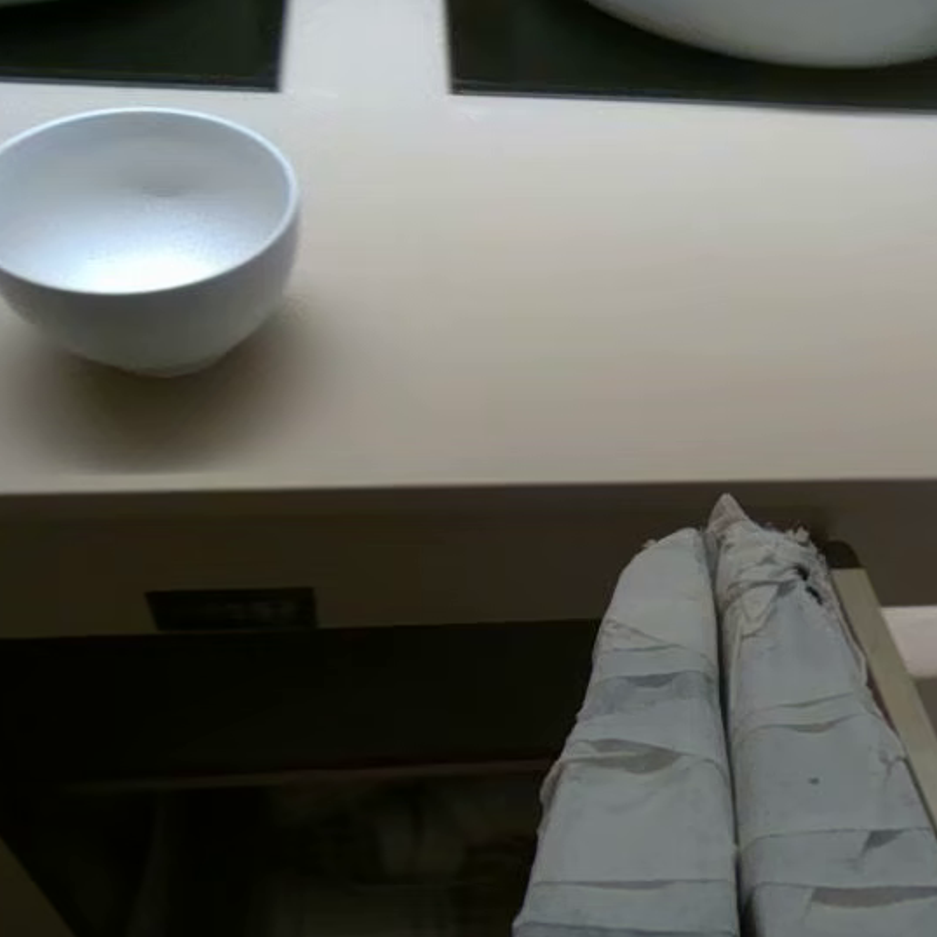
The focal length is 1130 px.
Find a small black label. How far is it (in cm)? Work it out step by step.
Position in the image: (229, 606)
Edge pixels: (150, 609), (317, 609)
Size in the image = 317 - 150 = 167 px
True size ~ 6.8 cm
Distance = focal length * true size / size in the image = 1130 * 6.8 / 167 = 46.0 cm
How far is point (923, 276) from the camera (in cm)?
53.0
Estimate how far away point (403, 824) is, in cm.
95.6
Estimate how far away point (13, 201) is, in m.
0.415
